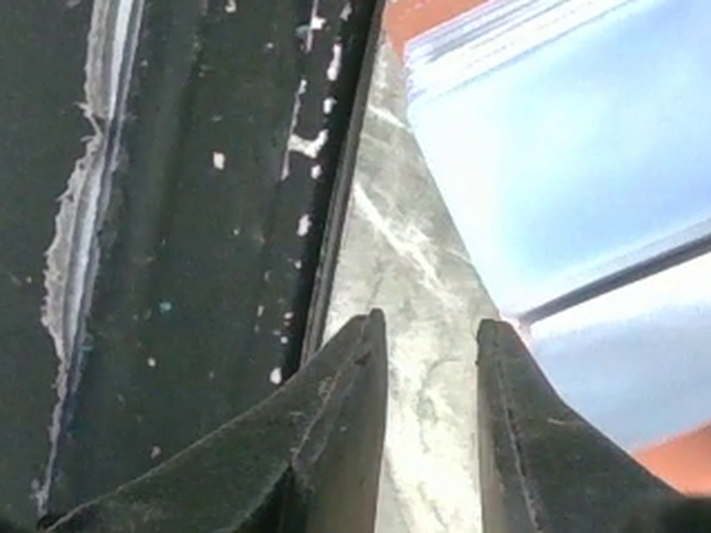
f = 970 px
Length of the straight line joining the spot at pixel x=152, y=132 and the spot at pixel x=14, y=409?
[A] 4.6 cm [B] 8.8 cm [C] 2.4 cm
B
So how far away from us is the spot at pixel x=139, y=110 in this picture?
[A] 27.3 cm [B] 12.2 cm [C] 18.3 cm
A
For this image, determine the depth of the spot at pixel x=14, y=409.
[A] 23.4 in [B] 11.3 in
B
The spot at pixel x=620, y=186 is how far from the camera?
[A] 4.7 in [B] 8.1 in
B
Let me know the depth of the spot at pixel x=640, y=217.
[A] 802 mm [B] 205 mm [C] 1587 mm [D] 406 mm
B
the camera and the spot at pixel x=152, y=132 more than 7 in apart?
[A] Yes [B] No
A
